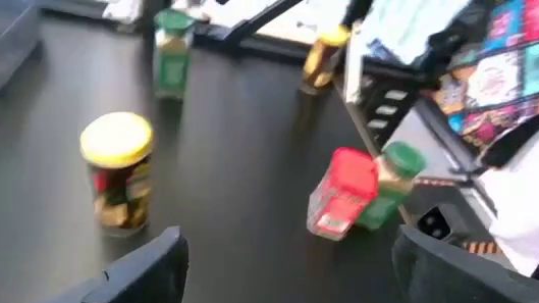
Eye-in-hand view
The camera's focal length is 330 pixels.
If a laser pointer's dot moved from the yellow lid @ (x=117, y=136) to the green-lidded jar @ (x=400, y=162) on a screen displaying this picture, would it travel right or left?
Answer: right
If the yellow lid @ (x=117, y=136) were pulled directly toward the green-lidded jar @ (x=400, y=162), would it move to the right or left in the image?
Answer: right
